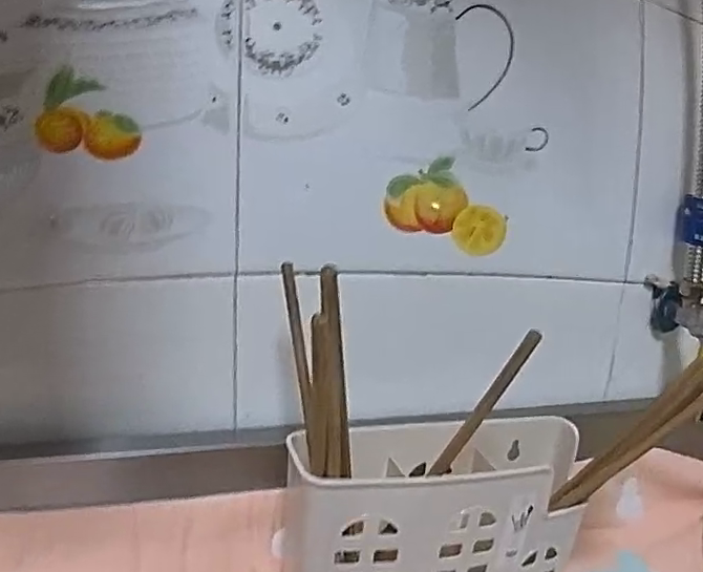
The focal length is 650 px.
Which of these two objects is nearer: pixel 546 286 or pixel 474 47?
pixel 474 47

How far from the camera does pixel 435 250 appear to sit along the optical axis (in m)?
0.460

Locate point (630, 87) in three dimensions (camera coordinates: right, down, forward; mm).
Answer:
(233, -174, 491)

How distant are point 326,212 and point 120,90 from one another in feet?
0.506

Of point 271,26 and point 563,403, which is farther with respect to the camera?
point 563,403

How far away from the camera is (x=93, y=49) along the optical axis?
0.355 metres

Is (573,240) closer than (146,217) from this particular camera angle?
No

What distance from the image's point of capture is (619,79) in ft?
1.592

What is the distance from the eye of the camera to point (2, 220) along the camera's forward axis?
1.168 ft

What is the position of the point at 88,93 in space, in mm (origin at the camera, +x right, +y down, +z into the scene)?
(-153, -123, 360)

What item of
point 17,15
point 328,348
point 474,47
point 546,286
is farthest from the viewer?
point 546,286

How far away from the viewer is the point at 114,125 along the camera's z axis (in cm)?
36.9

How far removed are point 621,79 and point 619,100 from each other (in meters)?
0.019

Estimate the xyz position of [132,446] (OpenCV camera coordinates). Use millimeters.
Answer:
(-142, 102, 395)

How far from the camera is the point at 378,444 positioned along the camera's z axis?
387 mm

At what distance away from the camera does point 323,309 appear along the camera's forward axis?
0.305 metres

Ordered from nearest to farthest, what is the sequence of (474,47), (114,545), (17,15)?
(17,15), (114,545), (474,47)

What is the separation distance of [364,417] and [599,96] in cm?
31.8

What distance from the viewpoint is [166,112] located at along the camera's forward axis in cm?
37.9

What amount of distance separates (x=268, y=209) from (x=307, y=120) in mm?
64

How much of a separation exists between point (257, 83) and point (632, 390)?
1.373 ft

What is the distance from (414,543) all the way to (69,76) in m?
0.342

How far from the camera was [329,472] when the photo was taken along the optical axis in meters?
0.320
